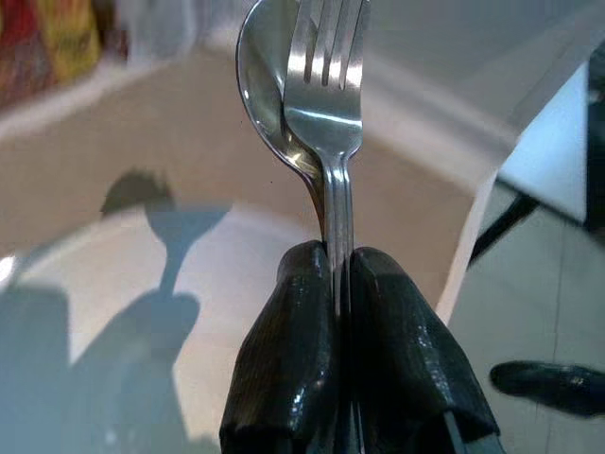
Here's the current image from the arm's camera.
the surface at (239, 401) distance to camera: 6.0 centimetres
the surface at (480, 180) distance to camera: 39.4 centimetres
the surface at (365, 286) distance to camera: 7.7 centimetres
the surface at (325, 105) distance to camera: 12.4 centimetres
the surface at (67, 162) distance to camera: 29.6 centimetres
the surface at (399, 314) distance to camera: 6.7 centimetres
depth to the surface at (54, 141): 30.4 centimetres
